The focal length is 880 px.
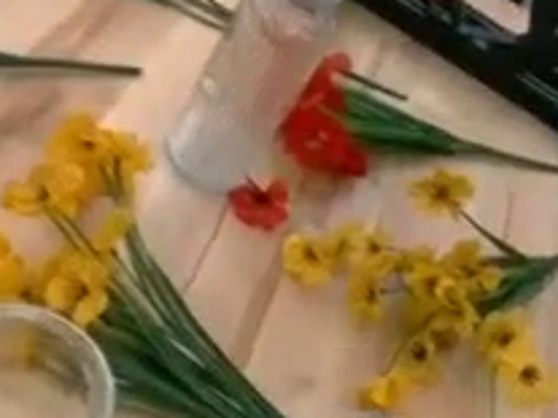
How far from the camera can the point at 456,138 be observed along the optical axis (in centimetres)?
66.0

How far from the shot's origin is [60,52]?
524mm

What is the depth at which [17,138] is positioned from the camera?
1.518 feet

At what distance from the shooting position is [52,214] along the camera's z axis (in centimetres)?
41.4

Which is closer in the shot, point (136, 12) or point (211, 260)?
point (211, 260)

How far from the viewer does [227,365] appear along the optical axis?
406 mm

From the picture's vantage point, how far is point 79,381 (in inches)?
9.05

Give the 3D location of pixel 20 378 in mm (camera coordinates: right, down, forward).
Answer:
(-71, 46, 233)

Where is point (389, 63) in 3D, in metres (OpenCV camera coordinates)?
(0.085, -0.112, 0.700)

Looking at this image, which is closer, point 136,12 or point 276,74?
point 276,74

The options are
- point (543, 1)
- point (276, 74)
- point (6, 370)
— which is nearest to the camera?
point (6, 370)

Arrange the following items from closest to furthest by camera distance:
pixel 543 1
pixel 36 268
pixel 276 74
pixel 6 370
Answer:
pixel 6 370 → pixel 36 268 → pixel 276 74 → pixel 543 1

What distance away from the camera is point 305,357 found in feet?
1.50

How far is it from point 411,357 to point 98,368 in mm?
295

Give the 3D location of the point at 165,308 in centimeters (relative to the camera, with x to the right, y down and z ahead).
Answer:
(-5.4, 4.7, 40.9)

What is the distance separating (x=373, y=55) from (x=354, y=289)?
253 mm

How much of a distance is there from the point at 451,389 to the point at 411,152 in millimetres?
198

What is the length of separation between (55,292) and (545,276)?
14.53 inches

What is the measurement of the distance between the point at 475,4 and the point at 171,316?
526 mm

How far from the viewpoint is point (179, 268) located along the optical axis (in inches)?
17.99

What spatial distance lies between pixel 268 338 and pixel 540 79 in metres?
0.42

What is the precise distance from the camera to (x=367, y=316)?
1.637 feet
